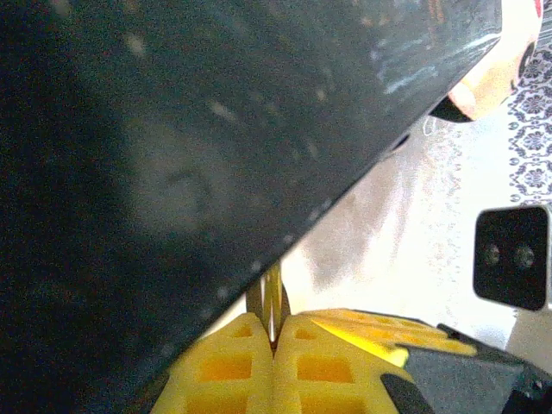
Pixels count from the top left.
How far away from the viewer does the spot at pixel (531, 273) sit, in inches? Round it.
5 in

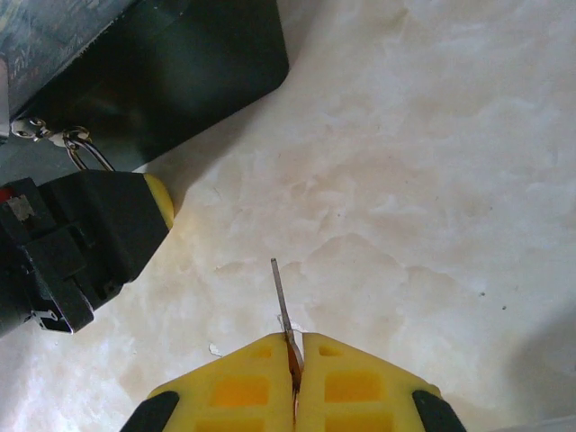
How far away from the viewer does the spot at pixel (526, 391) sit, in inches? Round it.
5 in

